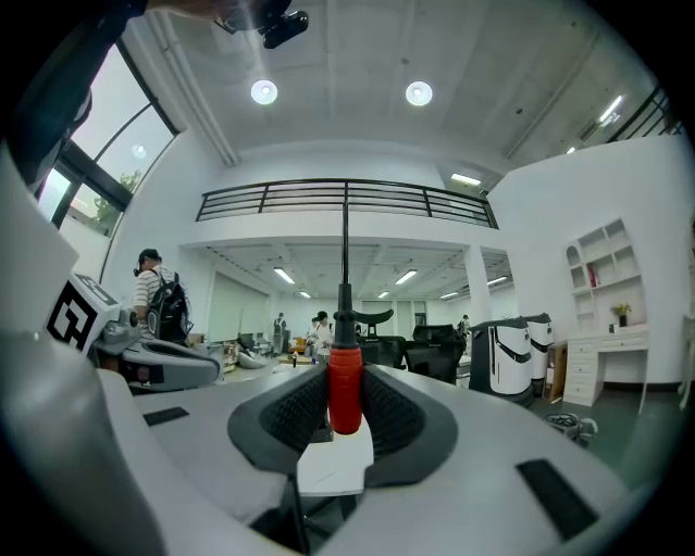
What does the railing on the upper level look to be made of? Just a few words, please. Dark painted metal
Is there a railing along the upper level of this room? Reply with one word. Yes
Find the depth of the surface at <240, 213>. Use m. Digits only. 2.61
Which is nearer to the camera, would you say: the surface at <486, 286> or the surface at <400, 139>? surface at <486, 286>
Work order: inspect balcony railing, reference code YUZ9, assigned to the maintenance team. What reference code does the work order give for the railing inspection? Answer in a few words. YUZ9
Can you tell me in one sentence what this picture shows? A gripper holds a red and black tool with a long thin shaft in a bright, high-ceilinged workspace with a balcony, office chairs, white furniture and several people in the background.
